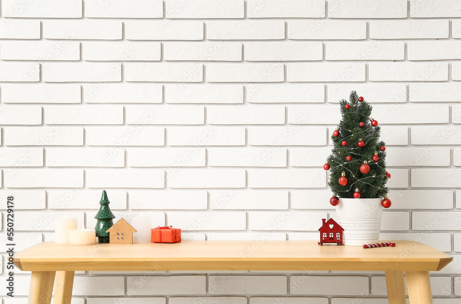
[request] How far back from the lens is the candy cane? Report lengths in meters. Just the number.
[reply] 1.33
[request] Hey, how wide's the white ceramic pot? Report lengths in meters. Just the number.
[reply] 0.13
[request] Guess the length of the red gift box. Report lengths in meters. Just the number.
[reply] 0.08
[request] Does the width of the wooden house ornament at 121,232 exceed 0.094 m?
[reply] No
[request] Exceeds 0.08 m in width: the green ceramic tree figurine?
[reply] No
[request] Looking at this photo, what's the depth of the green ceramic tree figurine? Report lengths in meters. Just the number.
[reply] 1.40
[request] Before I go further, how long is the green ceramic tree figurine? Report lengths in meters. Just the number.
[reply] 0.15
